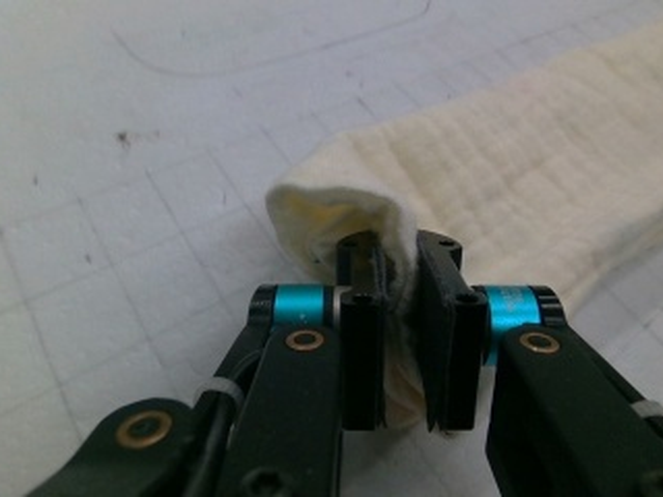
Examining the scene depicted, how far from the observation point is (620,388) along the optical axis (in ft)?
0.20

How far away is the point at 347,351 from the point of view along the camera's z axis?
0.250 feet

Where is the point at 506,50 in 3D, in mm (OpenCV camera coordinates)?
(80, -90, 201)

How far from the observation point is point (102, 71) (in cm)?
15.9

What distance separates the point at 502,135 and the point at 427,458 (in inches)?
3.89

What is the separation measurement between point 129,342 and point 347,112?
0.10 meters

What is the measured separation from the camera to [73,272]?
11.7cm

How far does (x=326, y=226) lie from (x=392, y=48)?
0.12 meters

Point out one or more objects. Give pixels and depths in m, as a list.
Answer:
- cloth (552, 145): 0.146 m

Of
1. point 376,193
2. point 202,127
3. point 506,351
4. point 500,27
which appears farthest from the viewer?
point 500,27

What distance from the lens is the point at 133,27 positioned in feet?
0.57

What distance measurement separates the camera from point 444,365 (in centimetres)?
7.6

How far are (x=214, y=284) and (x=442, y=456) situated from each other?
0.07m

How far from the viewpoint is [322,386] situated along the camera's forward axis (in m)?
0.06

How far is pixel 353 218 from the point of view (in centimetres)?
10.3

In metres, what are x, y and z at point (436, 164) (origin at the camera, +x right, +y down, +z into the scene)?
(0.030, -0.024, 0.129)

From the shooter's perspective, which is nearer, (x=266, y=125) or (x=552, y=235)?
(x=552, y=235)

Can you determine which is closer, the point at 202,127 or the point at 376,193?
the point at 376,193
